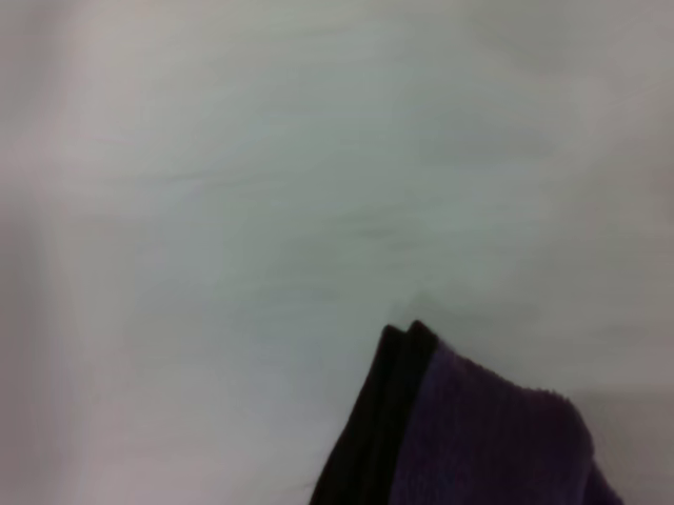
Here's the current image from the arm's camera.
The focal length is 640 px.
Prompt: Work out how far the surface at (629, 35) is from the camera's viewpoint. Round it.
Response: It's roughly 24 centimeters from the lens.

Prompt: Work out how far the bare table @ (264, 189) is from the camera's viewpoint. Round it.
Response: It's roughly 23 centimeters from the lens.

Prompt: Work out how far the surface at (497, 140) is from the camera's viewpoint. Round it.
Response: It's roughly 23 centimeters from the lens.

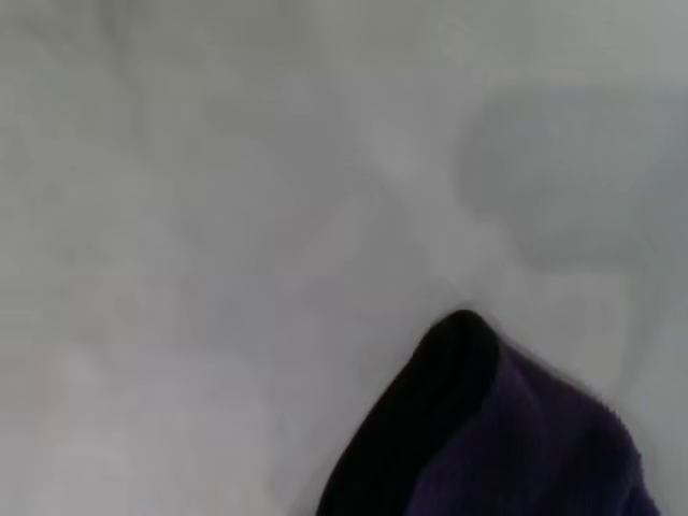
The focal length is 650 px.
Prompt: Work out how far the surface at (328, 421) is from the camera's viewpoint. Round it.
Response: It's roughly 19 centimeters from the lens.

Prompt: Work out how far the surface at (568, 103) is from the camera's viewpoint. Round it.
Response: It's roughly 20 centimeters from the lens.

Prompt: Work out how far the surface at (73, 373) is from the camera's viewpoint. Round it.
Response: It's roughly 18 centimeters from the lens.

